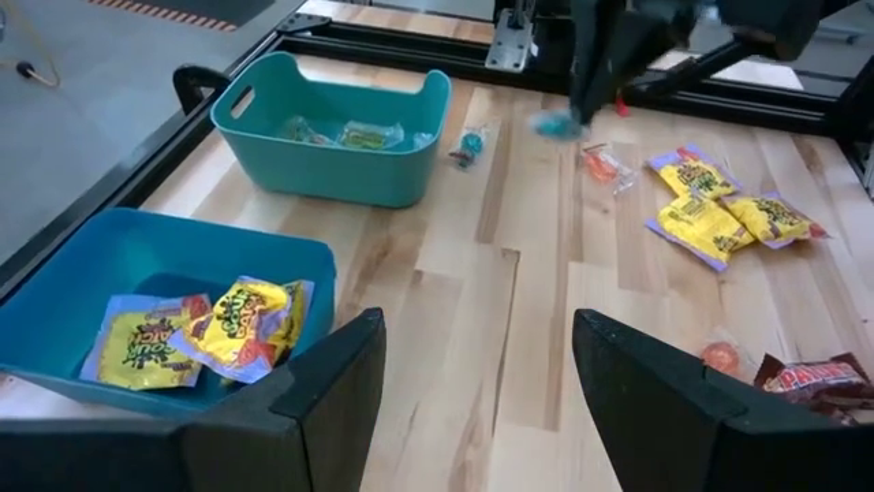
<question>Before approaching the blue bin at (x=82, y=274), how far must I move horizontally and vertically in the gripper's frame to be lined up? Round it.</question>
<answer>Move the gripper 27 cm to the left and 7 cm down.</answer>
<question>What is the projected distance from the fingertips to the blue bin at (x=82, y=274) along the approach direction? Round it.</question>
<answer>The blue bin at (x=82, y=274): 19 cm.</answer>
